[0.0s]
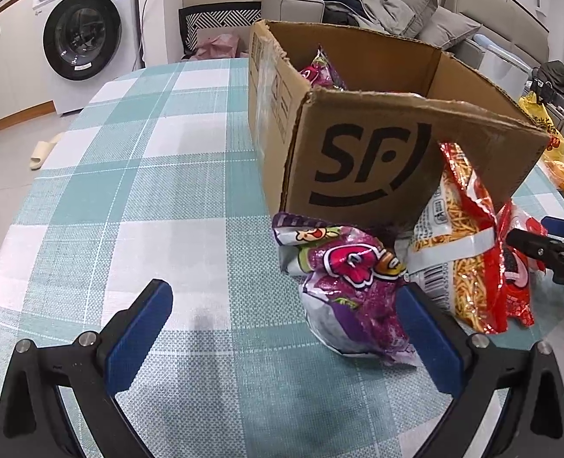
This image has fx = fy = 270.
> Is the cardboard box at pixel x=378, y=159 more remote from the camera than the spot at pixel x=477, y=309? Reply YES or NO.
YES.
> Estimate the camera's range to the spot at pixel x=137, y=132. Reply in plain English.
Looks like 0.294 meters.
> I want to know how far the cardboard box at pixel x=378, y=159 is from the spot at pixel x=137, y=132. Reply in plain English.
Best guess: 0.300 meters.
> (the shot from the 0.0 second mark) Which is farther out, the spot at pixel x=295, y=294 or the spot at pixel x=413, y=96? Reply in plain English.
Probably the spot at pixel x=295, y=294.
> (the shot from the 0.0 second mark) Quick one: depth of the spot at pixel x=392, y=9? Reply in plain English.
It's roughly 1.260 meters from the lens.
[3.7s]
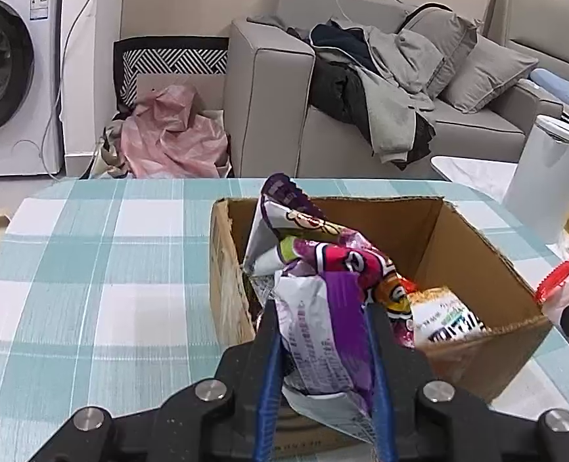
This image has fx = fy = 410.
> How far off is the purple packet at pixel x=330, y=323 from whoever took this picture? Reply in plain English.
Close to 0.113 meters.
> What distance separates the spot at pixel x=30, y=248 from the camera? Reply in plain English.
Roughly 0.459 meters.
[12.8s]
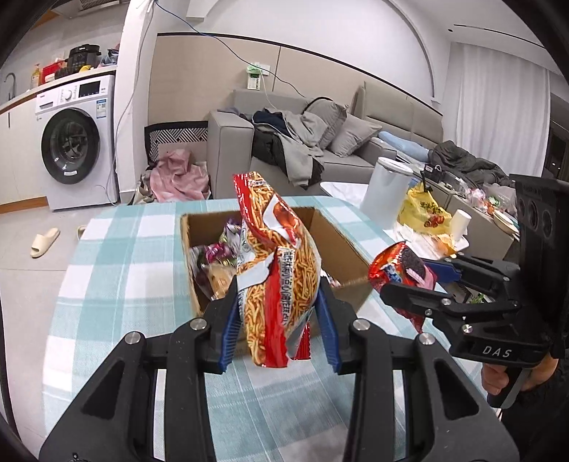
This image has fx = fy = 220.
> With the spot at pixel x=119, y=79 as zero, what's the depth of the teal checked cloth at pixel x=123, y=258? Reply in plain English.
Just about -0.574 meters.
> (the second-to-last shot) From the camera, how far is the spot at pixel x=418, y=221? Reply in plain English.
The spot at pixel x=418, y=221 sits about 0.434 meters away.
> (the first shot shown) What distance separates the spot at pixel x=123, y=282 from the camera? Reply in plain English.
0.176 meters, roughly.
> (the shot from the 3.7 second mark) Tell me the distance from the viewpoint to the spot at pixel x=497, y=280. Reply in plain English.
It's 0.345 meters away.
